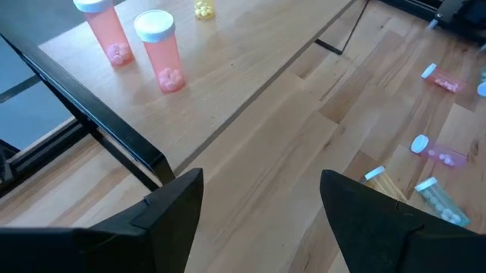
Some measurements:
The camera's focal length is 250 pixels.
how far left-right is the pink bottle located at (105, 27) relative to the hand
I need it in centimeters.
About 12.1 cm left.
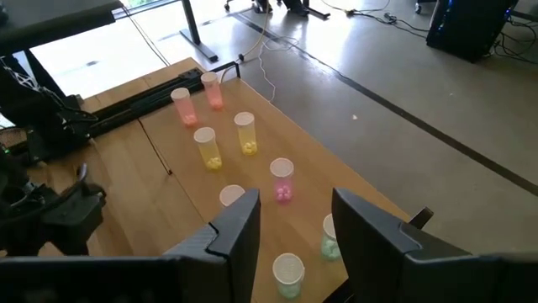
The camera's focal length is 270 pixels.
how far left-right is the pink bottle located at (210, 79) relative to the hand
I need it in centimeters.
About 11.1 cm left.
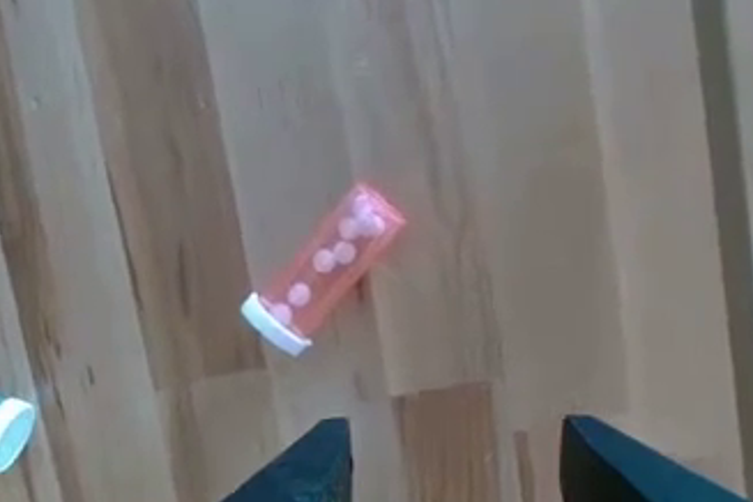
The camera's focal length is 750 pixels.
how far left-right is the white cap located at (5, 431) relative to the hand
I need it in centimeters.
About 15.2 cm left.
